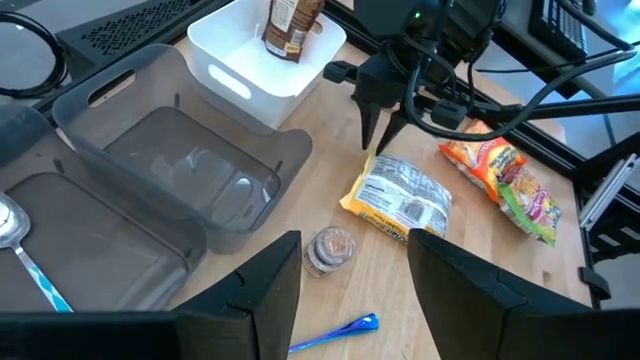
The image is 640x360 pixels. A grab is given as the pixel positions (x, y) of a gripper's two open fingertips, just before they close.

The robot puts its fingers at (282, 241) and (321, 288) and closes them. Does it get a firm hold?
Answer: No

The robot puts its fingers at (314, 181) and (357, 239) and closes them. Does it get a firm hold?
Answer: No

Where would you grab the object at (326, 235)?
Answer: [[306, 231], [343, 276]]

